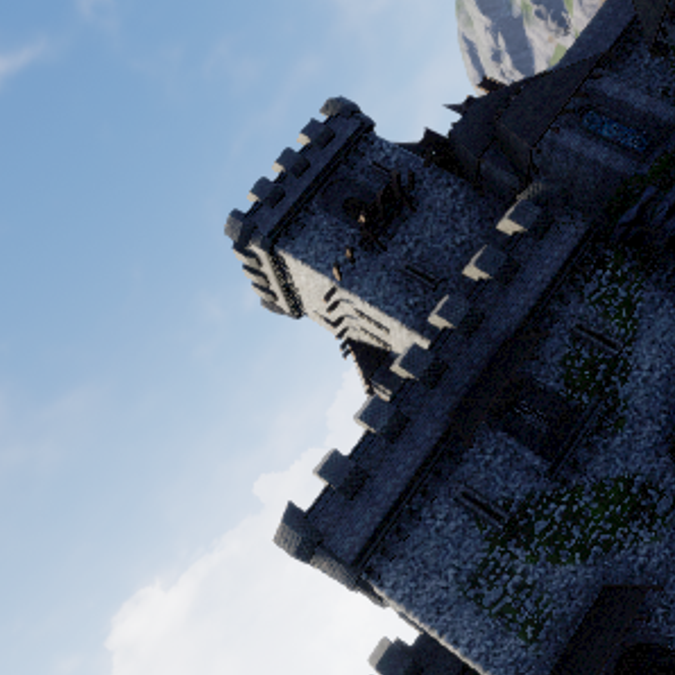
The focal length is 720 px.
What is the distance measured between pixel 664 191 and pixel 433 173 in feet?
45.8

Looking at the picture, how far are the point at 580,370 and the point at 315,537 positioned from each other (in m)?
13.7

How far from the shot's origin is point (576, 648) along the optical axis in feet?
91.3

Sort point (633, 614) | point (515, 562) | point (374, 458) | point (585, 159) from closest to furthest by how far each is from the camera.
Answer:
1. point (633, 614)
2. point (515, 562)
3. point (374, 458)
4. point (585, 159)

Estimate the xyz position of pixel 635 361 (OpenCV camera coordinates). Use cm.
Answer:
(1312, 104, 3204)

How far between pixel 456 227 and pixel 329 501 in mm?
18868

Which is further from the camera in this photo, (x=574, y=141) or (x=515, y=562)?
(x=574, y=141)

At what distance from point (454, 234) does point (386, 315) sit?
249 inches

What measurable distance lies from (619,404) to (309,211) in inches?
840

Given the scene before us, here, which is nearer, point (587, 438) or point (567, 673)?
point (567, 673)

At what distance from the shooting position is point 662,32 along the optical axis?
40.8m

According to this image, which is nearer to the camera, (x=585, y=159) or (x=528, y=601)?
(x=528, y=601)

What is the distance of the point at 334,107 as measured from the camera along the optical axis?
150ft

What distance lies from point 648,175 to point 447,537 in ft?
64.1

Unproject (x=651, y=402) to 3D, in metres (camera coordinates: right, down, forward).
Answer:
(13.49, 2.77, 31.28)

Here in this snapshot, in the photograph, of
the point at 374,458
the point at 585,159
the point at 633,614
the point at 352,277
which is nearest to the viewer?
the point at 633,614

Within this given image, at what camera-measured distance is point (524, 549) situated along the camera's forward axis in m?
29.6

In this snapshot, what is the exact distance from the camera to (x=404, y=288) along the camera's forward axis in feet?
135

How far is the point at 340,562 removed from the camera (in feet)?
97.9

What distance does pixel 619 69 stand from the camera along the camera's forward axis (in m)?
53.2

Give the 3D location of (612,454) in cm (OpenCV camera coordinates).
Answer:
(1160, 491, 3064)

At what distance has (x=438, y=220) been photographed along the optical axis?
1673 inches

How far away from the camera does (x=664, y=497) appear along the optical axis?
29717 millimetres
